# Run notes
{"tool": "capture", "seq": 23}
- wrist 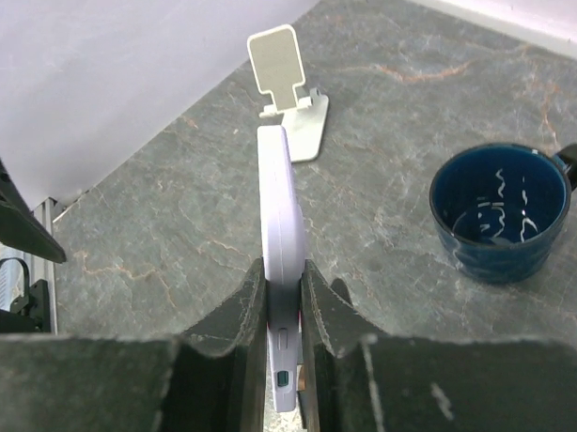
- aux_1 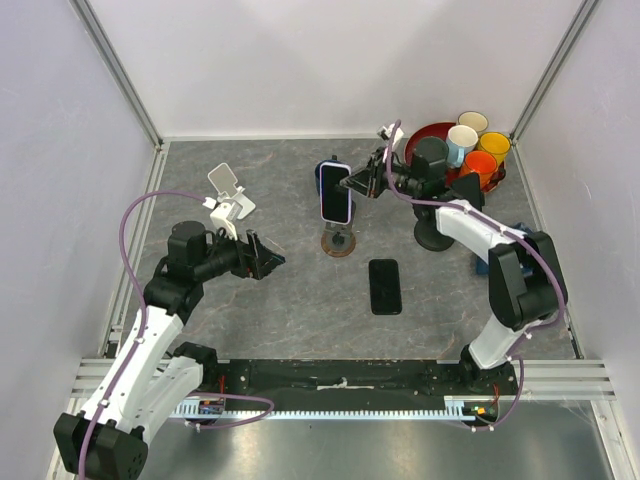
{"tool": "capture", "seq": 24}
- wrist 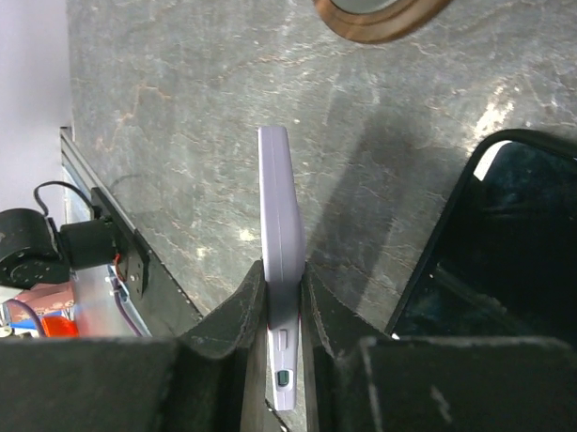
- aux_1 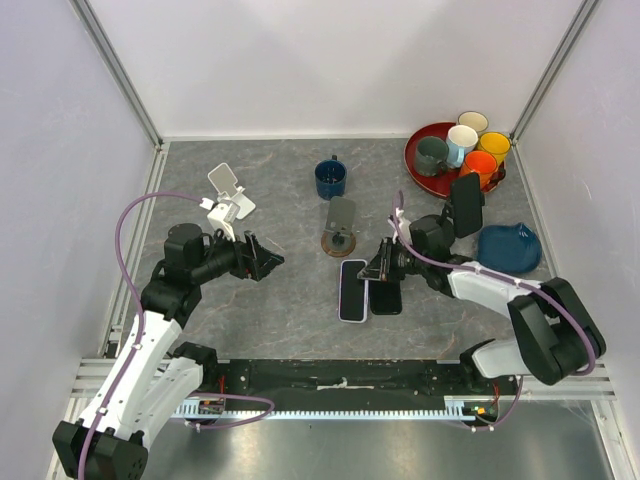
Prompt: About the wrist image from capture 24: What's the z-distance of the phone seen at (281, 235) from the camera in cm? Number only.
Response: 11.2

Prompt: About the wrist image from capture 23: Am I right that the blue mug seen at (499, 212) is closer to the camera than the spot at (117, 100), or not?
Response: Yes

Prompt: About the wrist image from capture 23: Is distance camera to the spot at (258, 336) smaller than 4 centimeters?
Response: No

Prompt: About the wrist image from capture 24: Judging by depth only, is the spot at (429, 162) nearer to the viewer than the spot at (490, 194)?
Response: No

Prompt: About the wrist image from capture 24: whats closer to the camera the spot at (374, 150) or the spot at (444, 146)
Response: spot at (444, 146)

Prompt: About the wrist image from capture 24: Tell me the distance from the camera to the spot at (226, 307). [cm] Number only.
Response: 9.5

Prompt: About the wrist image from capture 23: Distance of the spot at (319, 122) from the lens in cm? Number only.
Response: 48.7

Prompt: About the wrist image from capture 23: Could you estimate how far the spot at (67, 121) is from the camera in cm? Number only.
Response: 66.1

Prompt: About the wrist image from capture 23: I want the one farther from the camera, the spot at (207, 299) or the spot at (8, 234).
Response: spot at (207, 299)

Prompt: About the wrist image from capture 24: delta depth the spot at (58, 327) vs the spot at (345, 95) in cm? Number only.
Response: 68.6

